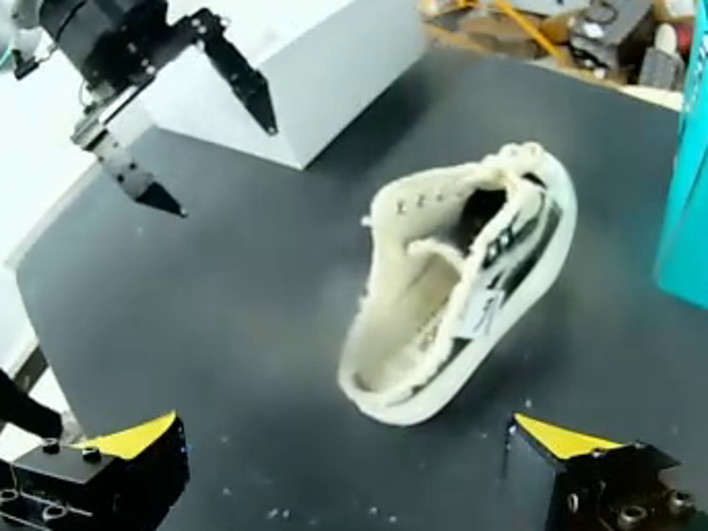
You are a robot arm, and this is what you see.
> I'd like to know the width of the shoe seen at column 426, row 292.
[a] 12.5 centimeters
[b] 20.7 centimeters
a
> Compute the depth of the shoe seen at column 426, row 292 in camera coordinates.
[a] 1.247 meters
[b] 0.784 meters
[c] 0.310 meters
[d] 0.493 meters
c
